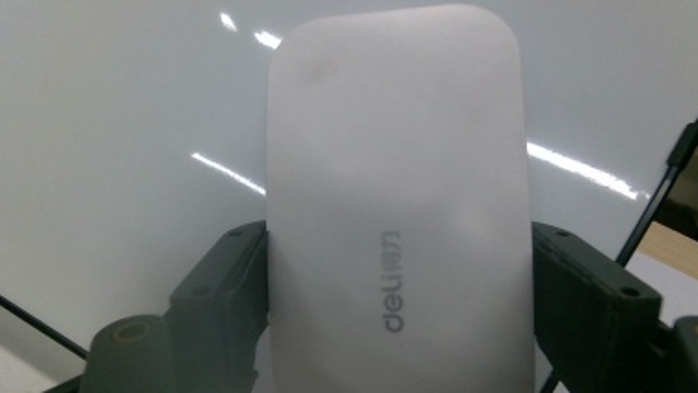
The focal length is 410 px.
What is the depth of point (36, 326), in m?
0.140
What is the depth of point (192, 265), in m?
0.131
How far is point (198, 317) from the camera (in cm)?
6.8
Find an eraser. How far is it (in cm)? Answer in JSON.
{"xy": [395, 215], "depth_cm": 8.9}
